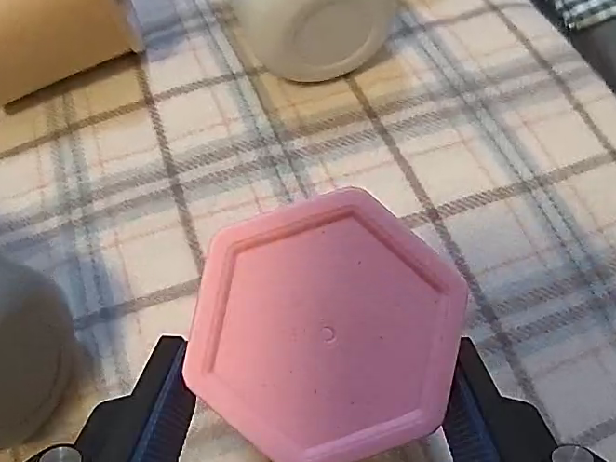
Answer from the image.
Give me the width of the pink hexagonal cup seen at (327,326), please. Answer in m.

Just about 0.053m.

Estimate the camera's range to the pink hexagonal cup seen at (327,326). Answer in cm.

That's 9.9cm.

